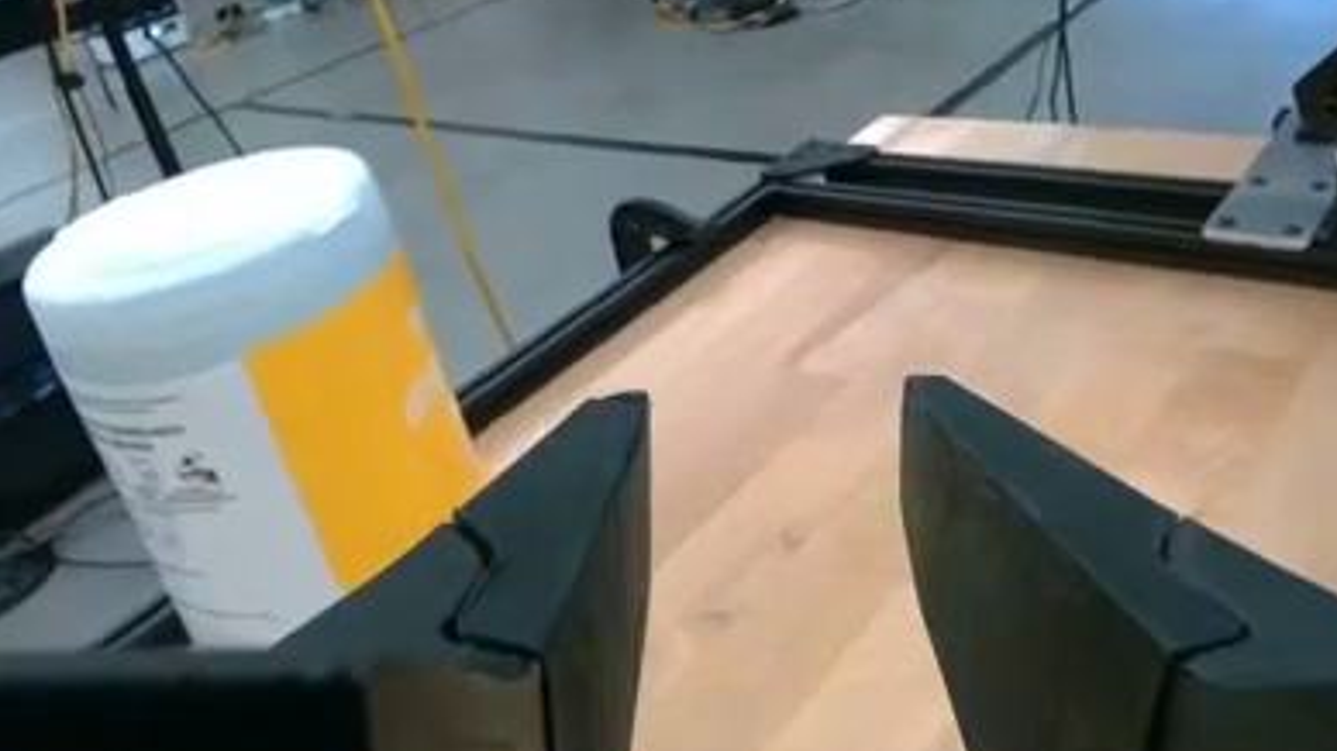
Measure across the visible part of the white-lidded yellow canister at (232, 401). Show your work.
Real size ≈ 9.9 cm
Edge pixels: (107, 464), (419, 308)
Size in pixels = sqrt((419 - 107)^2 + (464 - 308)^2) = 349 px
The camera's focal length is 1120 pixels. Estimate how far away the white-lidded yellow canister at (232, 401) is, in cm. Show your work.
Depth = focal length * real size / size in pixels = 1120 * 9.9 / 349 = 31.8 cm
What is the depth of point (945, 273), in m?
0.641
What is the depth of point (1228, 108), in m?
2.662
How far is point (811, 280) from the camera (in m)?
0.668
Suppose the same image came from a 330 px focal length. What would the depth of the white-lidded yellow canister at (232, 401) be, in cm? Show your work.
Depth = focal length * real size / size in pixels = 330 * 9.9 / 349 = 9.4 cm
